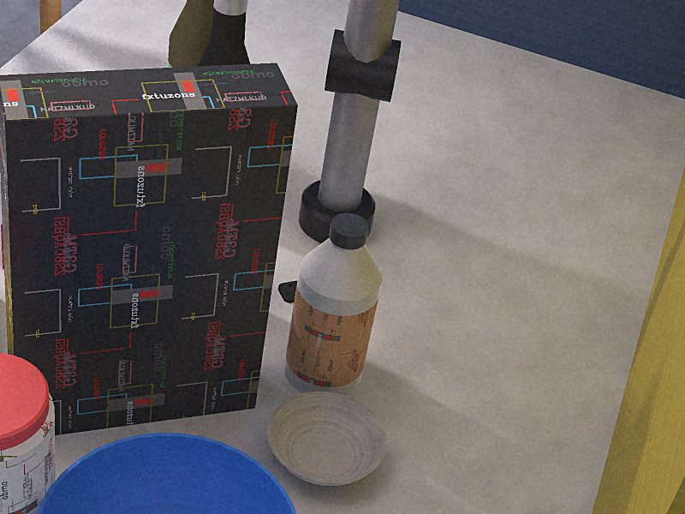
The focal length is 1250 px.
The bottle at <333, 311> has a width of 2.6 inches.
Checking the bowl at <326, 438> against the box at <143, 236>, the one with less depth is the box.
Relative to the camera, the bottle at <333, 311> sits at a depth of 39.2 inches.
